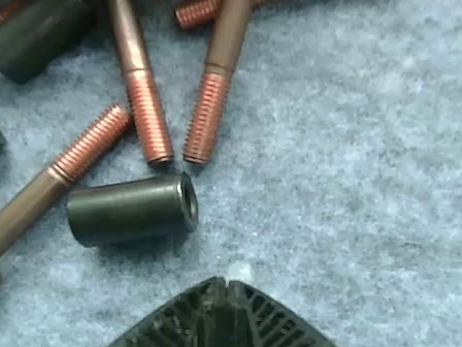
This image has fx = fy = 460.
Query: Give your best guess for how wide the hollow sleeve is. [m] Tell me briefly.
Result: Approximately 0.017 metres.
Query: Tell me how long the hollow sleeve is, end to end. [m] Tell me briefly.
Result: Roughly 0.037 metres at its longest.
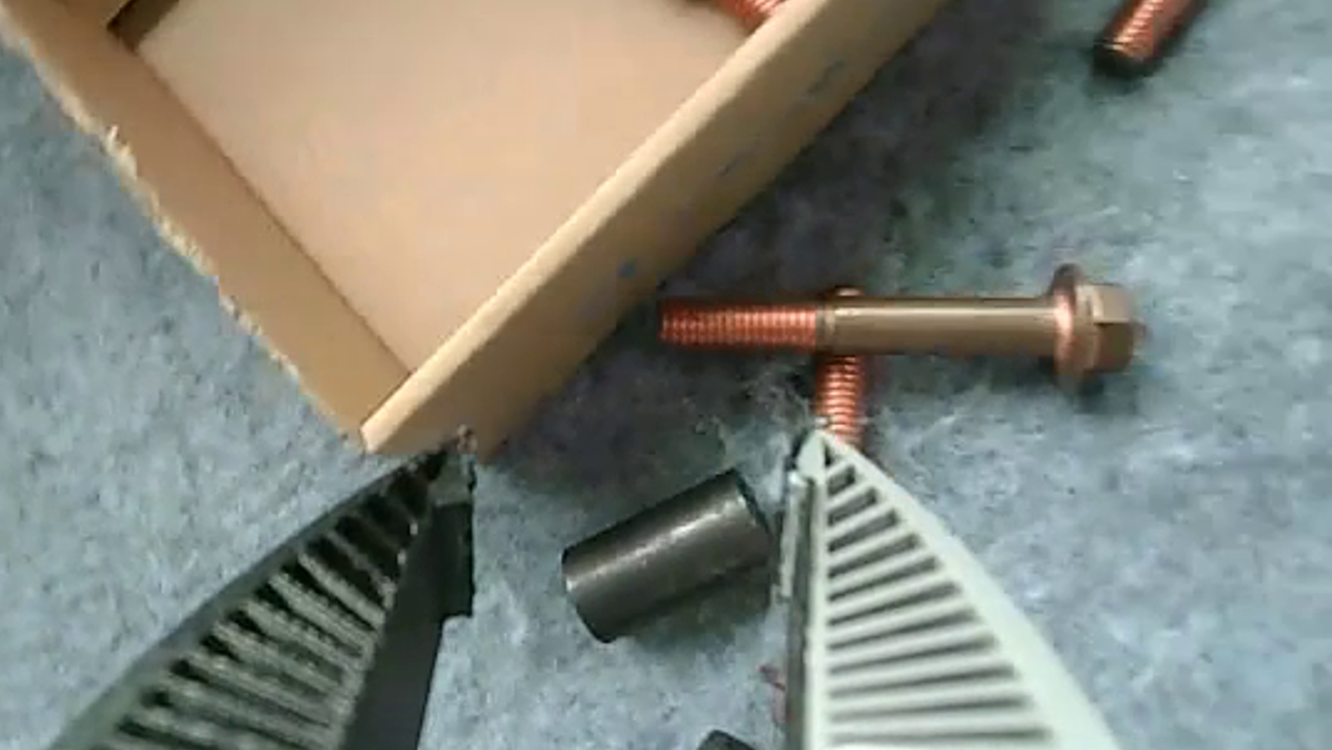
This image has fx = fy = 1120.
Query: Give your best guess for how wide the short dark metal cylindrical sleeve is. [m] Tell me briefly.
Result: Approximately 0.015 metres.
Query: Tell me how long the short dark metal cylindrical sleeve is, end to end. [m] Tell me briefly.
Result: Roughly 0.036 metres at its longest.
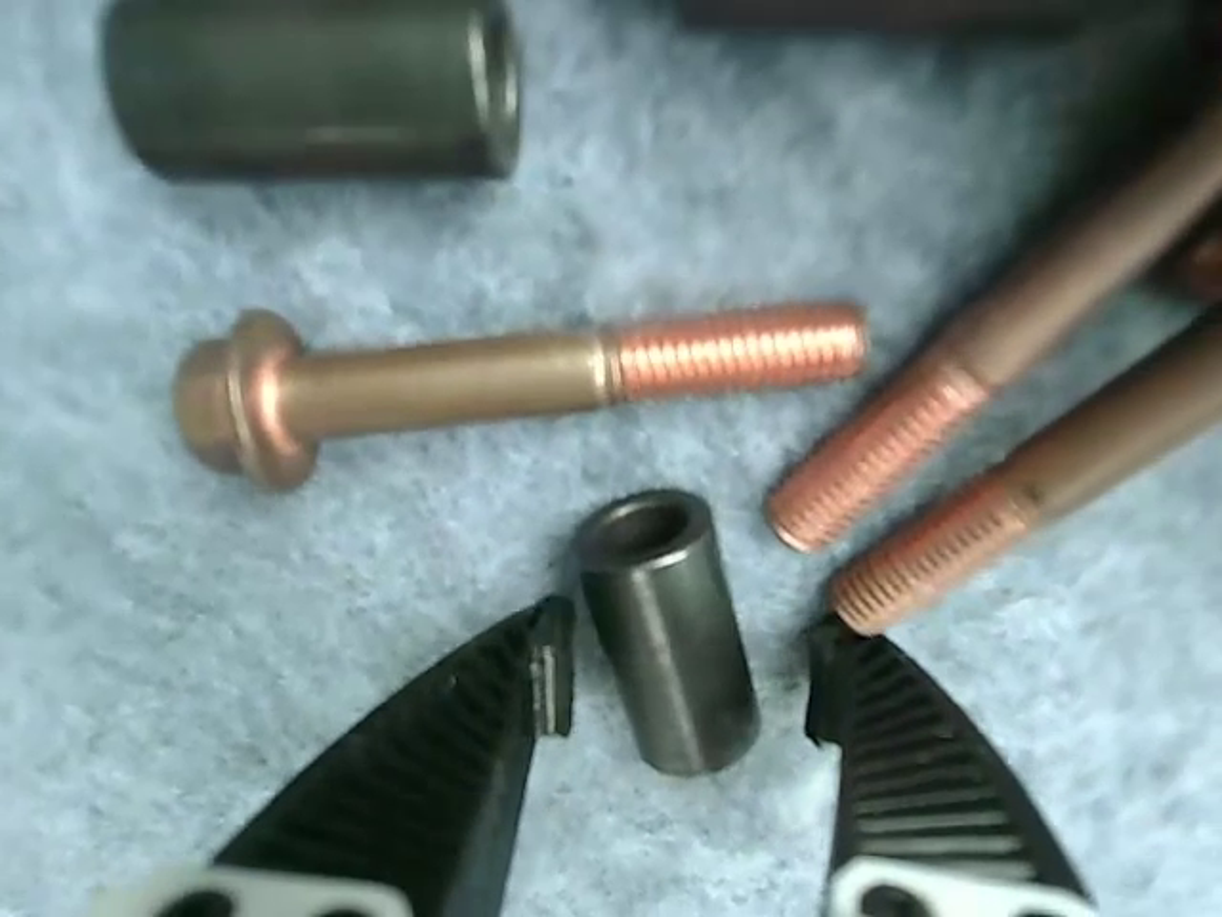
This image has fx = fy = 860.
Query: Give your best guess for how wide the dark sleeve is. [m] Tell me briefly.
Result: Approximately 0.017 metres.
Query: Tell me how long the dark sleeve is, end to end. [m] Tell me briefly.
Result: Roughly 0.038 metres at its longest.
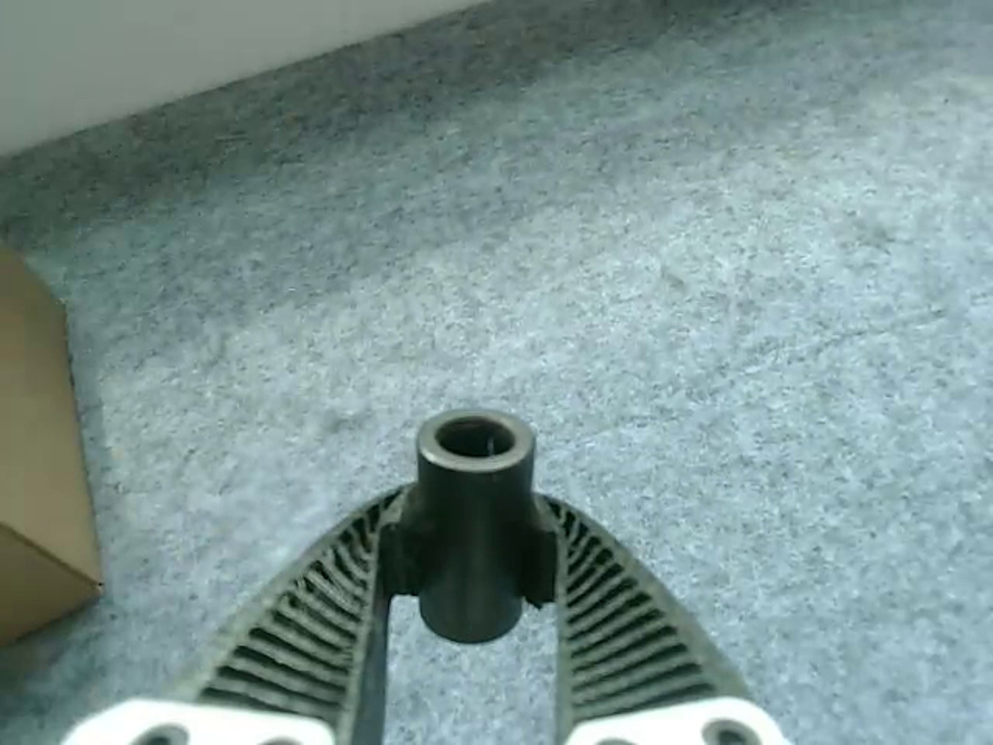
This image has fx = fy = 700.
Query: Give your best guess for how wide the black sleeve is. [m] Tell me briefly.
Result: Approximately 0.023 metres.
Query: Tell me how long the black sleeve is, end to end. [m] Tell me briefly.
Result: Roughly 0.038 metres at its longest.
